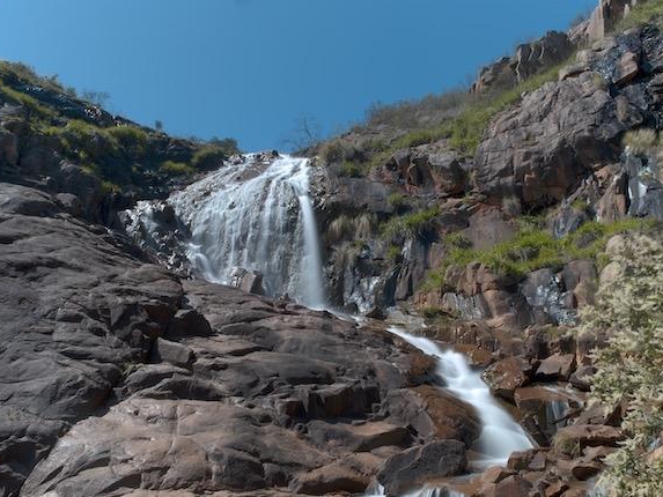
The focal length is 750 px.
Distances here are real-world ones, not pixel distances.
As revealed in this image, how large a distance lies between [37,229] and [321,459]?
9.89 metres

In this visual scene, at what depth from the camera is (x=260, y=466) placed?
11.9 metres

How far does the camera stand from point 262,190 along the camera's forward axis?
31.3 metres

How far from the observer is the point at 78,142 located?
33.8 meters

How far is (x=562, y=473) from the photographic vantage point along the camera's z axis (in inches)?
458

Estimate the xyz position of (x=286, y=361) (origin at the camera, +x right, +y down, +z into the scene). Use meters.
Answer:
(-0.92, 2.30, 15.20)

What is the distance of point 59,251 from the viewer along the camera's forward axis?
17.5 metres

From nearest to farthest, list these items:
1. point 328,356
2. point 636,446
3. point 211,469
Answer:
point 636,446, point 211,469, point 328,356

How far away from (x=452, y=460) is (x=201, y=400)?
4.59 metres

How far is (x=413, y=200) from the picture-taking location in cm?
2928

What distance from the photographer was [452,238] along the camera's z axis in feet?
87.5

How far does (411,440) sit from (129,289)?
276 inches

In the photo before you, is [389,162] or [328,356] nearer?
[328,356]

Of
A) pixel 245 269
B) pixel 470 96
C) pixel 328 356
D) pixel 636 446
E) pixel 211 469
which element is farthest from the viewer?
pixel 470 96

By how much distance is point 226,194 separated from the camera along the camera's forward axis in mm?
32028

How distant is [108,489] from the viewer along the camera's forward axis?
10.7m

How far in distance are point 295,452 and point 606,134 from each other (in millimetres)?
17550

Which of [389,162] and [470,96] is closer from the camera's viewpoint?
[389,162]

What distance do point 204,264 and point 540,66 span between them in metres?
18.1

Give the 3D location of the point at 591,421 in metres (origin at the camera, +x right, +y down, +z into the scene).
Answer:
(4.88, 3.24, 13.93)

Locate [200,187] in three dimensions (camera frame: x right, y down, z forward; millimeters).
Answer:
(-5877, -2732, 33556)

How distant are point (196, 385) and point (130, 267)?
549cm

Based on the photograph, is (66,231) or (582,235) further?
(582,235)
